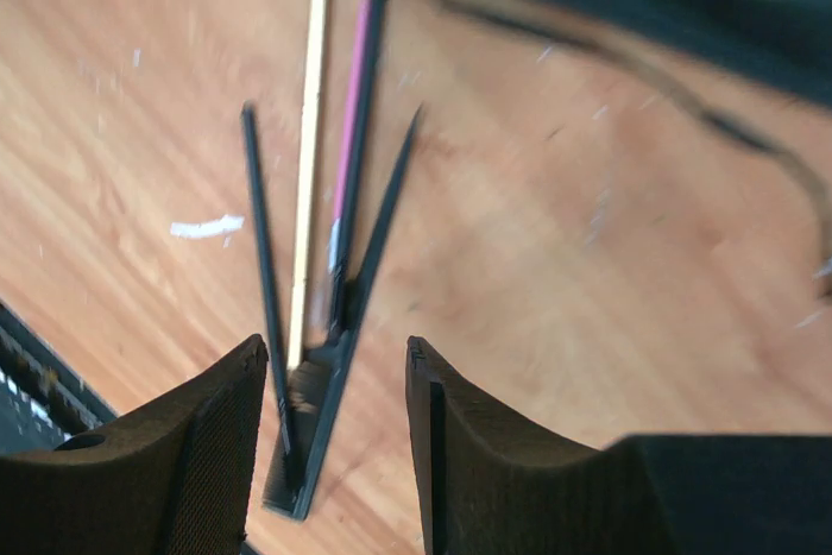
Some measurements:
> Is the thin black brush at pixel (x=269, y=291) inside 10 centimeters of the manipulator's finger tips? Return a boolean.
true
